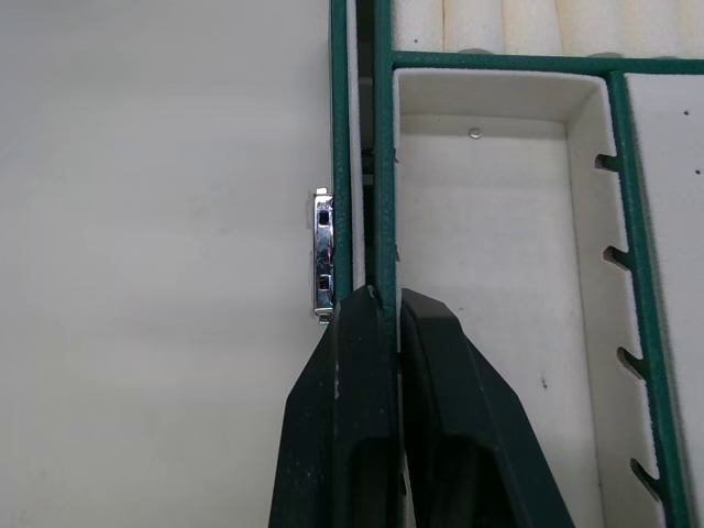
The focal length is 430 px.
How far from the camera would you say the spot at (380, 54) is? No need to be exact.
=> 10 cm.
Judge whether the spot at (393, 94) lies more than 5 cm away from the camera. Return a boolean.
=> True
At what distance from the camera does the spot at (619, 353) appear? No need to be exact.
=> 10 cm.
